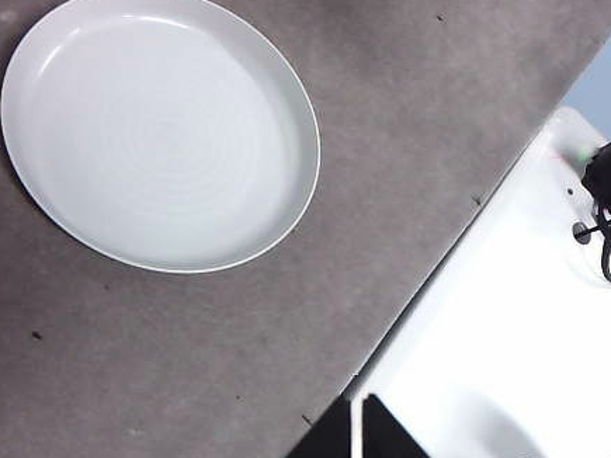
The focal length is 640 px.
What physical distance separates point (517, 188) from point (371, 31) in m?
0.172

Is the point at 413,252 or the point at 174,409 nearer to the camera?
the point at 174,409

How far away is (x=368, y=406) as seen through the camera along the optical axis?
0.429 feet

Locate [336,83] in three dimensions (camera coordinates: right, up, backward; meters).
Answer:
(0.023, 0.108, -0.478)

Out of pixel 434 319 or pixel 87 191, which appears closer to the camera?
pixel 87 191

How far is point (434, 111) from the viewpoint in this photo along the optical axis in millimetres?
507

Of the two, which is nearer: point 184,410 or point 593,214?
point 184,410

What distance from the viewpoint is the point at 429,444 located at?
0.412m

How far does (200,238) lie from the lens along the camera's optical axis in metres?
0.395

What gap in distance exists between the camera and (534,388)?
17.99 inches

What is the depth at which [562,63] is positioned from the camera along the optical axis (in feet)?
1.919

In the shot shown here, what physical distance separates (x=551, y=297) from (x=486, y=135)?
14.2cm

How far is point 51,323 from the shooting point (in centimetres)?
35.2

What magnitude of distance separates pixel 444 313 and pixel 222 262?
0.545ft

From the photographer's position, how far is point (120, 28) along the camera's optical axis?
1.369 ft

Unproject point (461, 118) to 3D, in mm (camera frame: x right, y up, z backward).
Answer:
(127, 90, -515)

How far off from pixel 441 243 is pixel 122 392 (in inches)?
9.59

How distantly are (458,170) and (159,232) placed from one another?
0.783 feet

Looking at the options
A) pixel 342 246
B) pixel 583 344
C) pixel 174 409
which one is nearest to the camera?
pixel 174 409

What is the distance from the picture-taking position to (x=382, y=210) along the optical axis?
0.458 meters

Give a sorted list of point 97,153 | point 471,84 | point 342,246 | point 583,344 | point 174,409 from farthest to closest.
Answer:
point 471,84 > point 583,344 > point 342,246 > point 97,153 > point 174,409

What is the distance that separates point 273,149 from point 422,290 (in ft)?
0.473

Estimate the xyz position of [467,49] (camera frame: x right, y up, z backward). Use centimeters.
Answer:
(13.7, 15.2, -54.2)
